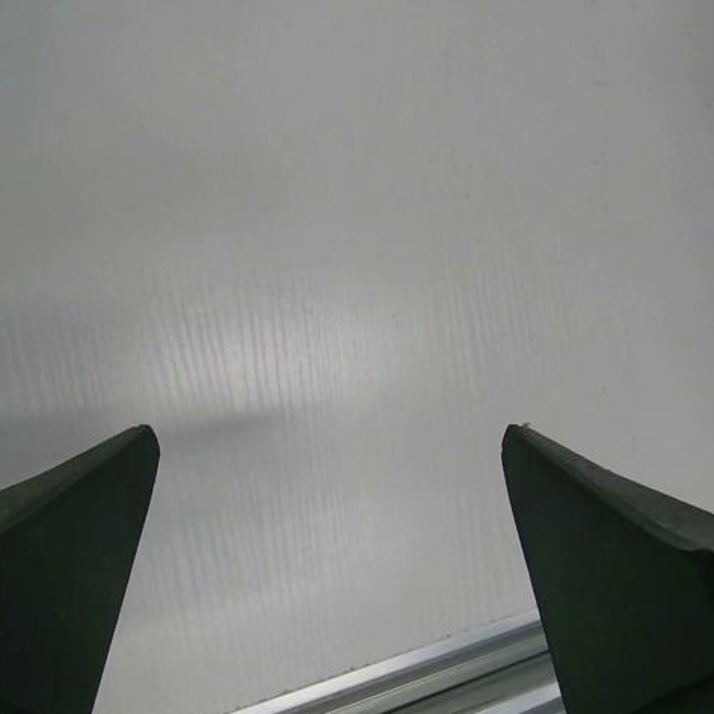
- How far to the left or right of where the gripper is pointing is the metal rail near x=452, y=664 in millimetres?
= right 58
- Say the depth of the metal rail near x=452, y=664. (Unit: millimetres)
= 284
